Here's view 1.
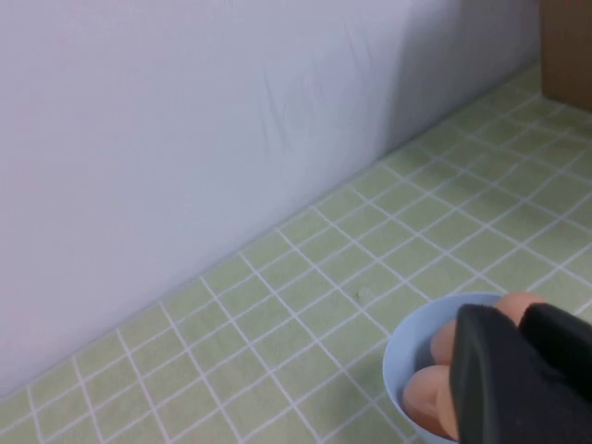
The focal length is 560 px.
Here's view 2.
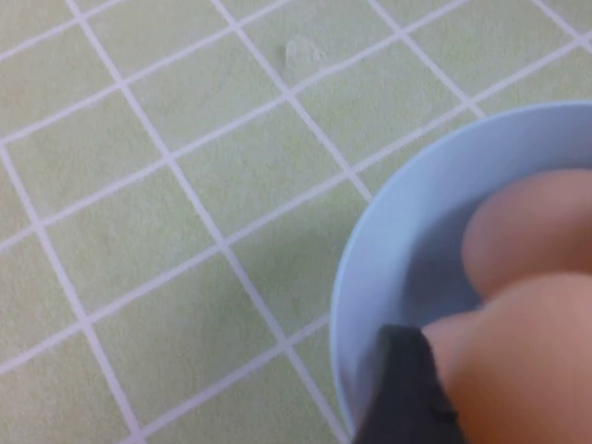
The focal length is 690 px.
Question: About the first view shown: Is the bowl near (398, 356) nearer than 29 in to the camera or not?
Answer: Yes

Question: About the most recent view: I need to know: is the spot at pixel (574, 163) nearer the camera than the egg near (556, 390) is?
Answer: No

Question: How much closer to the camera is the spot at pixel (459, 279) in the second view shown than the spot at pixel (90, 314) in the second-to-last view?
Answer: 14.5 in

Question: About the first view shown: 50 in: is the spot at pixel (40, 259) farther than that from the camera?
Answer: No

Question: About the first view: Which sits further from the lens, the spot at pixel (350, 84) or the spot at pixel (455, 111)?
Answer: The spot at pixel (455, 111)

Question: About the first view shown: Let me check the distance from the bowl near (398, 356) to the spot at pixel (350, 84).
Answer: 12.8 in

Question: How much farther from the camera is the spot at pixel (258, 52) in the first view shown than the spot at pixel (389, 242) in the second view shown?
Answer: 14.0 in

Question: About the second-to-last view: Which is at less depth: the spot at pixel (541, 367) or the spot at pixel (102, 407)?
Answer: The spot at pixel (541, 367)

